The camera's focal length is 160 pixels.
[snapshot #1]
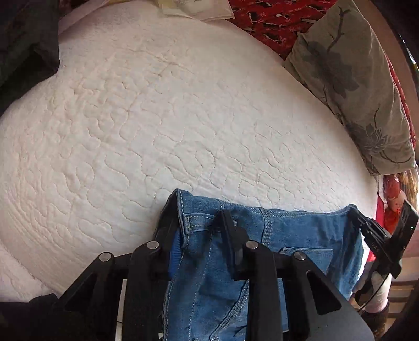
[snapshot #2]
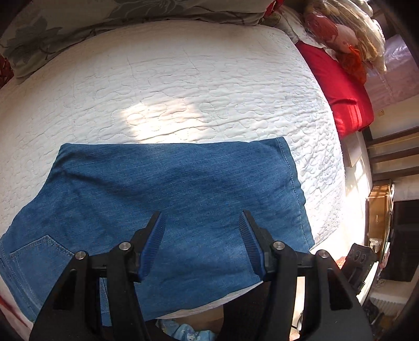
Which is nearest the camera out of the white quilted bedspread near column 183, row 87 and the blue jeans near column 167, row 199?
the blue jeans
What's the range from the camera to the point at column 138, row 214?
17.1 cm
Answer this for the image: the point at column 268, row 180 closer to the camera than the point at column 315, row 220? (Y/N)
Y
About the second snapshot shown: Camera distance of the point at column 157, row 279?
17.9 cm
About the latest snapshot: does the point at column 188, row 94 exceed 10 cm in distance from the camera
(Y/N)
Y
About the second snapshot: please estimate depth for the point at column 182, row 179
18.6 cm
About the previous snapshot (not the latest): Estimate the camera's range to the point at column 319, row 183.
22.0 cm
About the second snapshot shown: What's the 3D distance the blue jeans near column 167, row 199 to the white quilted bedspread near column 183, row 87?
16.2 cm
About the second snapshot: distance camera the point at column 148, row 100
20.0 cm
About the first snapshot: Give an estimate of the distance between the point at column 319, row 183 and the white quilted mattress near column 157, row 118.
26.2 cm
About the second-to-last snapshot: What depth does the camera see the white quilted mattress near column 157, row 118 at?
15.5 cm
